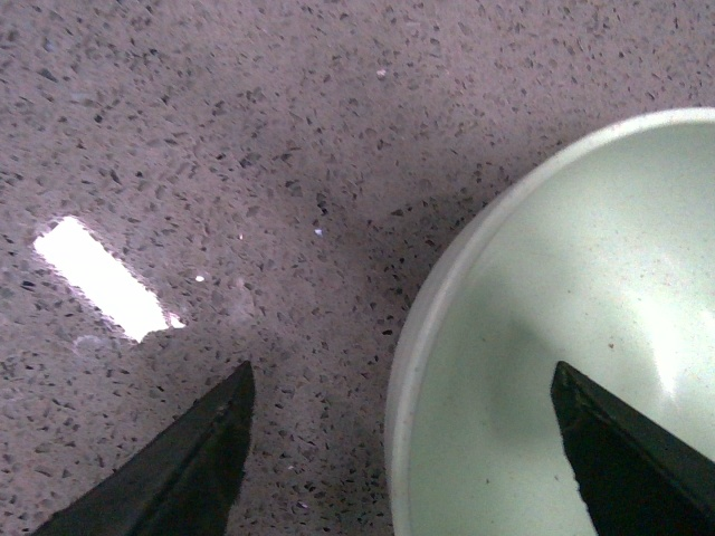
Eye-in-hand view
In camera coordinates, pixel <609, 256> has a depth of 13.0 cm.
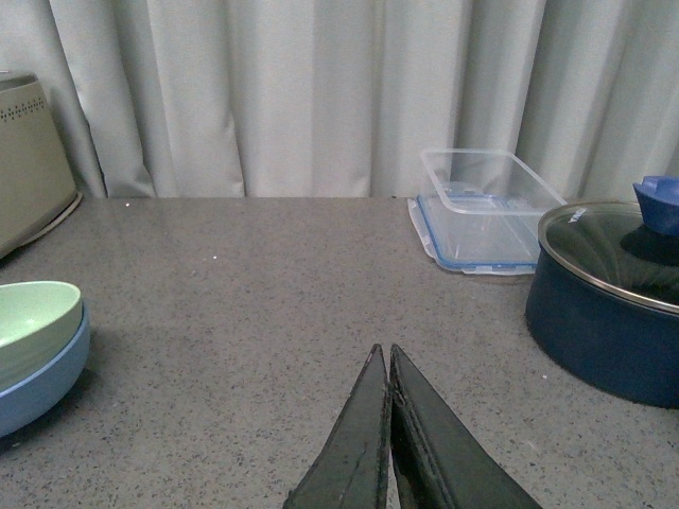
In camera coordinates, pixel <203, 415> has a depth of 30.8 cm.
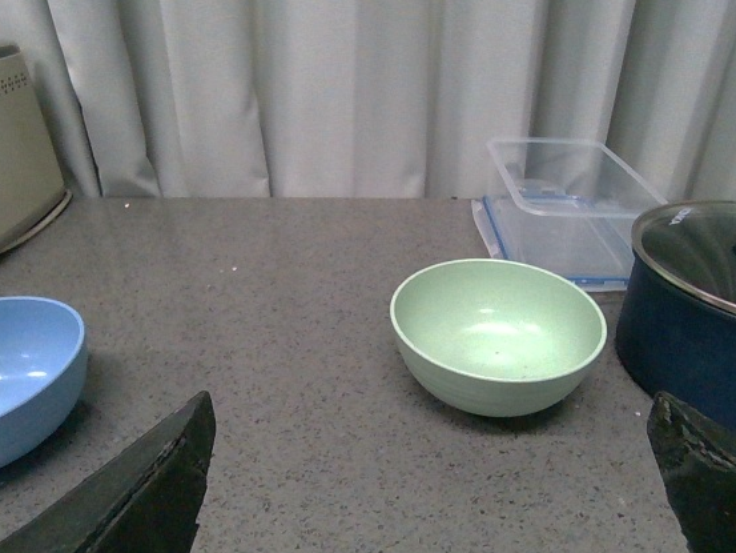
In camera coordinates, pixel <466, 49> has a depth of 59.1 cm.
